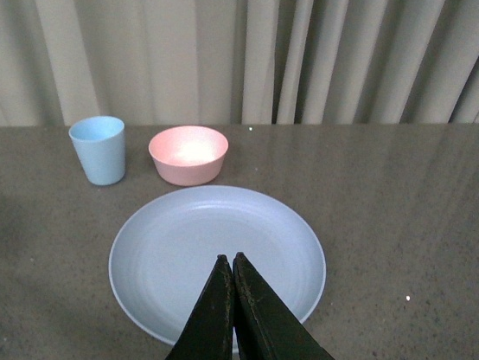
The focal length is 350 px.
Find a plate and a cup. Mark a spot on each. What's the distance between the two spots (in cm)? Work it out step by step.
Plate: pixel (164, 251), depth ≈ 38.5 cm
Cup: pixel (105, 151), depth ≈ 46.4 cm
Gap in the image plane ≈ 14.9 cm
Depth gap = 46.4 - 38.5 = 7.9 cm
Straight-line distance = sqrt(gap in the image plane^2 + depth gap^2) = sqrt(14.9^2 + 7.9^2) = 16.9 cm
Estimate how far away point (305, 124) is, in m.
0.665
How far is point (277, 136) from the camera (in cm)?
62.4
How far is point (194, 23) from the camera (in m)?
0.544
